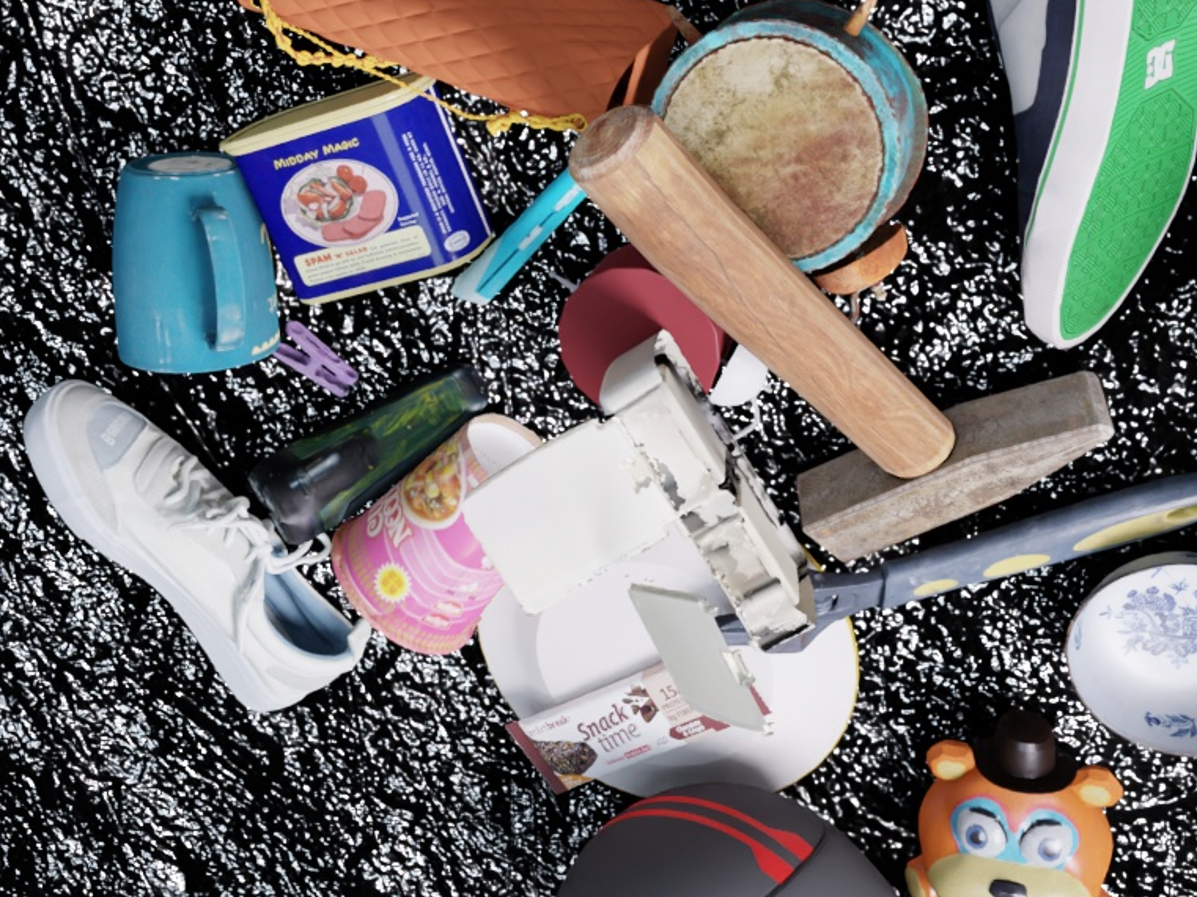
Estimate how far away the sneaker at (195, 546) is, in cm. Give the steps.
Edges: (40, 396), (327, 685)
Actual size parallel to the image plane ≈ 23.9 cm
Size in pixels = √((327 − 40)² + (685 − 396)²) = 407 px
Focal length ≈ 1440 px
Depth = focal length × actual size / size in pixels = 1440 × 23.9 / 407 = 84.6 cm
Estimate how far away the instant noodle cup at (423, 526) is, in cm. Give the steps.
Edges: (348, 599), (541, 441)
Actual size parallel to the image plane ≈ 13.7 cm
Size in pixels = √((541 − 348)² + (599 − 441)²) = 249 px
Depth = focal length × actual size / size in pixels = 1440 × 13.7 / 249 = 79.2 cm
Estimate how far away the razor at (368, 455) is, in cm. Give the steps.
Edges: (261, 504), (487, 392)
Actual size parallel to the image plane ≈ 14.0 cm
Size in pixels = √((487 − 261)² + (504 − 392)²) = 252 px
Depth = focal length × actual size / size in pixels = 1440 × 14.0 / 252 = 80.0 cm
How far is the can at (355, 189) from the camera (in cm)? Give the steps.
Edges: (268, 234), (462, 156)
Actual size parallel to the image plane ≈ 10.7 cm
Size in pixels = √((462 − 268)² + (234 − 156)²) = 209 px
Depth = focal length × actual size / size in pixels = 1440 × 10.7 / 209 = 73.7 cm
